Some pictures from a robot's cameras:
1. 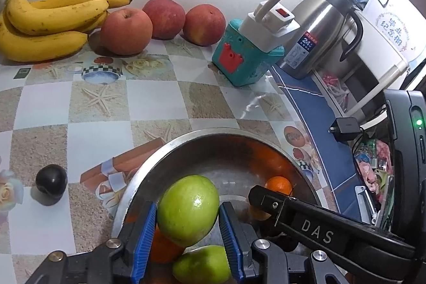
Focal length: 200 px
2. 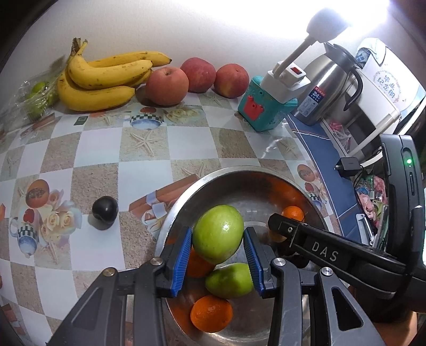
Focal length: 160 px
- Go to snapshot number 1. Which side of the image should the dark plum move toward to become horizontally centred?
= right
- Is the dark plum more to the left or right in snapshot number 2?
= left
